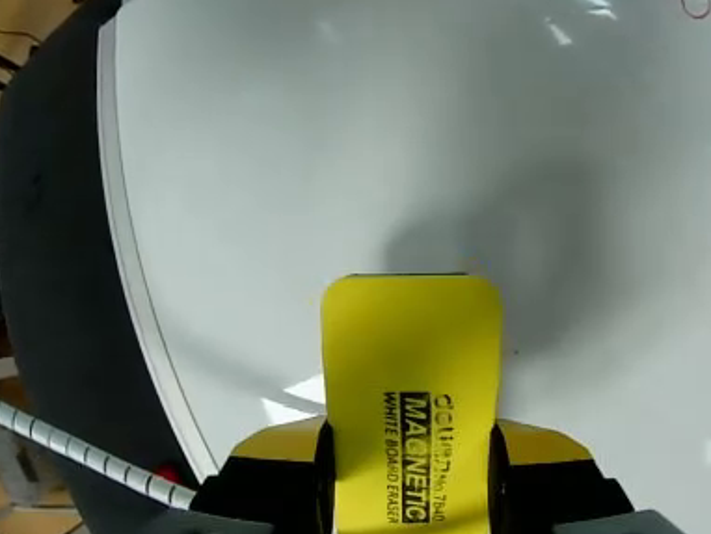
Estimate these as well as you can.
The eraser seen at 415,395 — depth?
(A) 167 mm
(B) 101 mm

(B) 101 mm

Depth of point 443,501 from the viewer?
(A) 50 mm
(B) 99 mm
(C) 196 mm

(B) 99 mm

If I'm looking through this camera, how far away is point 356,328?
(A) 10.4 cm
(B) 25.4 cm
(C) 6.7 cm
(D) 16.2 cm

(A) 10.4 cm

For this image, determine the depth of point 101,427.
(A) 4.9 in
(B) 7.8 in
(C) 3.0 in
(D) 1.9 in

(B) 7.8 in

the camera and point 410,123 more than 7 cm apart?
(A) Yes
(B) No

(A) Yes

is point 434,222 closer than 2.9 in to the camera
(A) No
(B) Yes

(A) No

